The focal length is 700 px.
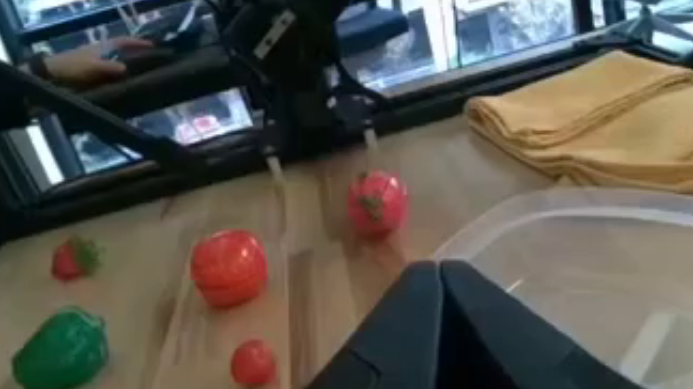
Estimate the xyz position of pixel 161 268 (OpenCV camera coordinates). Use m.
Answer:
(-0.158, 0.063, 0.606)

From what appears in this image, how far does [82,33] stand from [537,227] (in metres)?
3.46

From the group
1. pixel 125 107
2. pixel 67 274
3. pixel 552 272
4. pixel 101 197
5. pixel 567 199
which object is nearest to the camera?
pixel 552 272

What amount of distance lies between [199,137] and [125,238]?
0.17m

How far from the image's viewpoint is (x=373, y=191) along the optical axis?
52.8 cm

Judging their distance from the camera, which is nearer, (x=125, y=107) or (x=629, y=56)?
(x=629, y=56)

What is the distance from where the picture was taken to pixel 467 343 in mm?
81

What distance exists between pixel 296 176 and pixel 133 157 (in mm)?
234

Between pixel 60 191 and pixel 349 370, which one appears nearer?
pixel 349 370

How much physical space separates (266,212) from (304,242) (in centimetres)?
9.7

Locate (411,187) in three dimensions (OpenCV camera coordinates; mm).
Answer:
(60, -7, 625)

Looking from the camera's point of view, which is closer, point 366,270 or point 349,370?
point 349,370

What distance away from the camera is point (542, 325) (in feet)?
0.26

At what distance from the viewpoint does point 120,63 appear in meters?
1.22

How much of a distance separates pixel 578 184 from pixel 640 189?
0.05 metres

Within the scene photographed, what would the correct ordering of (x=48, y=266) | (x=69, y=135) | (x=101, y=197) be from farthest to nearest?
(x=69, y=135), (x=101, y=197), (x=48, y=266)

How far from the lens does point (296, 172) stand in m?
0.74

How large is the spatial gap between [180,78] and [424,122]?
0.56 metres

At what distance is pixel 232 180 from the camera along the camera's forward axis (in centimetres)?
77.9

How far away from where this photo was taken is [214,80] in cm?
119.8

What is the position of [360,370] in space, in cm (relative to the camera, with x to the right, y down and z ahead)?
(0.1, 1.8, 7.0)

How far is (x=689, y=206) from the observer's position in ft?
1.51

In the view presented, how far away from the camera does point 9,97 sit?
0.80 m
